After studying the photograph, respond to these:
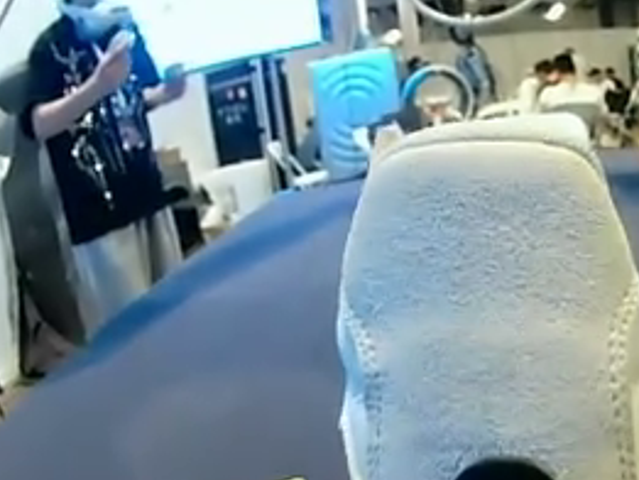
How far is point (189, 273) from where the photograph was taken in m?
0.574

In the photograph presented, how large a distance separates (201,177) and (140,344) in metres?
4.323

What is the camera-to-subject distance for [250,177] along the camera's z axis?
4.582 metres

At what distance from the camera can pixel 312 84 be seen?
3.198 m

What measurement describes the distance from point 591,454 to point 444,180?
46 mm

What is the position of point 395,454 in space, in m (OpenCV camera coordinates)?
(0.011, 0.033, 0.075)

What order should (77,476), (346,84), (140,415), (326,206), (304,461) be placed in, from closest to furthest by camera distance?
1. (304,461)
2. (77,476)
3. (140,415)
4. (326,206)
5. (346,84)

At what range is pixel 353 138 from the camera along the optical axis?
3073 mm

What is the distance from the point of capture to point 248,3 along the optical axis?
5.869 feet

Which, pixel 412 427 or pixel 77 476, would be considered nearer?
pixel 412 427

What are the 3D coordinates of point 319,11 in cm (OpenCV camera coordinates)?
(-5.4, -85.4, 182.5)

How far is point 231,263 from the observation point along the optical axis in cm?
56.4

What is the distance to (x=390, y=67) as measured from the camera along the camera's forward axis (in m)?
3.074

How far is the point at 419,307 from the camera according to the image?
7.3 cm

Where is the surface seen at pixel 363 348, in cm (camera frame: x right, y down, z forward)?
(0.7, 1.7, 8.1)

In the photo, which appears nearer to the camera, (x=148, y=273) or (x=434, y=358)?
(x=434, y=358)

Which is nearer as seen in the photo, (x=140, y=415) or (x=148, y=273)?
(x=140, y=415)

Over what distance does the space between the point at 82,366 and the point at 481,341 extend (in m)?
0.392

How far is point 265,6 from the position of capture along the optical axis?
1.791 metres

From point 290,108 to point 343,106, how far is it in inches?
61.66

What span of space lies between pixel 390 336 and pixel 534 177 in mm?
32

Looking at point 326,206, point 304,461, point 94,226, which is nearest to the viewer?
point 304,461

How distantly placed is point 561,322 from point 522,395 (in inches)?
0.47
